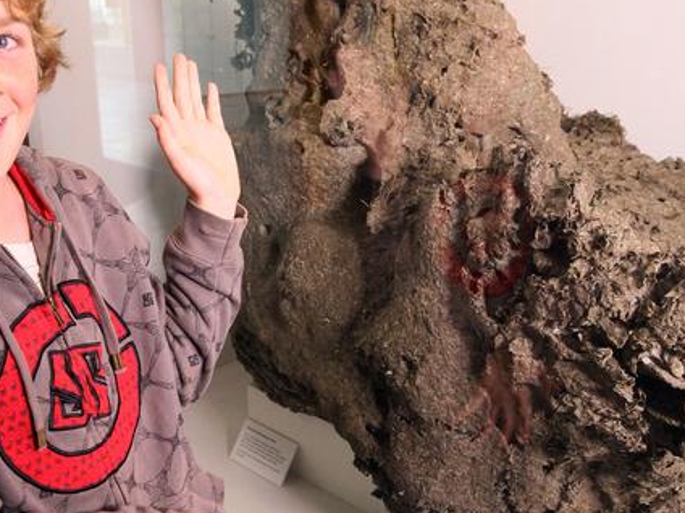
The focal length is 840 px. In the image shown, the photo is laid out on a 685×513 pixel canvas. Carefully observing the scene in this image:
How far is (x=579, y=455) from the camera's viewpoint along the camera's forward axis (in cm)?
106

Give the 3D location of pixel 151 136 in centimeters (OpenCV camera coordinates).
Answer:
(-39, -25, 170)

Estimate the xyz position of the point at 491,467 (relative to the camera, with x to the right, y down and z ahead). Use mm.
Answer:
(198, 281, 1133)

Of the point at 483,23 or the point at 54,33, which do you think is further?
the point at 483,23

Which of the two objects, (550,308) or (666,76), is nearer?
(550,308)

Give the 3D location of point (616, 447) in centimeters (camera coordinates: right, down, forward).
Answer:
(32, 22, 100)

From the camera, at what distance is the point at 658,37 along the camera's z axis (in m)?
1.33

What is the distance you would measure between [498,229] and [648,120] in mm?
537

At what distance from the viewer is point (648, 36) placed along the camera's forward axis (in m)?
1.34

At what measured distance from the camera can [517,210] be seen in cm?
98

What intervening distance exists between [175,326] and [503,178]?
415 mm

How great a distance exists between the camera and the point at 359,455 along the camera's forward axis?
1302mm

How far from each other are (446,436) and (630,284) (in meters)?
0.36

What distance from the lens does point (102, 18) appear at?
1632 millimetres

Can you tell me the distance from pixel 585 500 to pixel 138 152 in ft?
3.55

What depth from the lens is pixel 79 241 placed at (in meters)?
0.86

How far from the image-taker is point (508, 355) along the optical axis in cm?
102

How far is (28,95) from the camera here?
78 centimetres

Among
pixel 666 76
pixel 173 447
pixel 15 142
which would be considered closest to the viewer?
pixel 15 142

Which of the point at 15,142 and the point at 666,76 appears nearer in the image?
the point at 15,142

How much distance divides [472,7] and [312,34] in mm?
248

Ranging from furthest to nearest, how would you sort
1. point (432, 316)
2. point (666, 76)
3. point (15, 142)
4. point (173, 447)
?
1. point (666, 76)
2. point (432, 316)
3. point (173, 447)
4. point (15, 142)

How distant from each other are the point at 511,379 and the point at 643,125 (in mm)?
579
